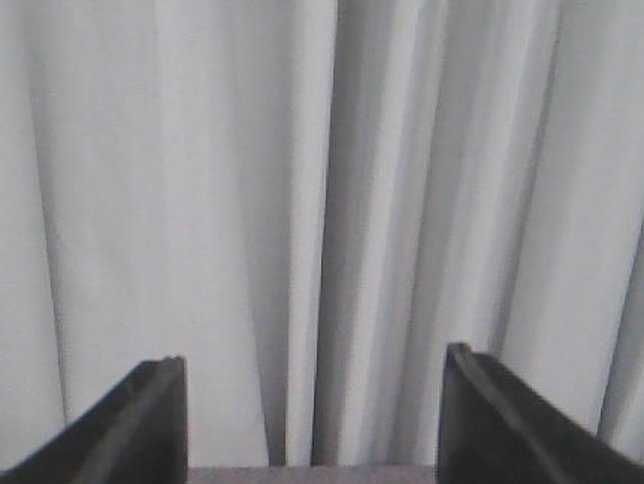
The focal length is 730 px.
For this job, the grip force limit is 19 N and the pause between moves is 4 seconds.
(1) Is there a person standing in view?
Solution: No, there is no person in view.
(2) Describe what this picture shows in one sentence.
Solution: Pale grey curtains hang in vertical folds behind two dark, blurry gripper fingers at the bottom corners.
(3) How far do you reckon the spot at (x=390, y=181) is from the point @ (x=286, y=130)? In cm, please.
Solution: 10.6
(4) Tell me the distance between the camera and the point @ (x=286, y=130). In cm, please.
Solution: 64.9
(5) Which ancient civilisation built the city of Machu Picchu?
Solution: Machu Picchu was built by the Inca.
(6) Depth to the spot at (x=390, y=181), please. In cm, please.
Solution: 66.8
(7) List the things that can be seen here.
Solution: Grey curtains, two dark gripper fingers, a strip of brownish surface
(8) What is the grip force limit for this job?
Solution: The grip force limit is 19 N.
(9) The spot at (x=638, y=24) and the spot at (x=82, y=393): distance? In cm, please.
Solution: 60.8
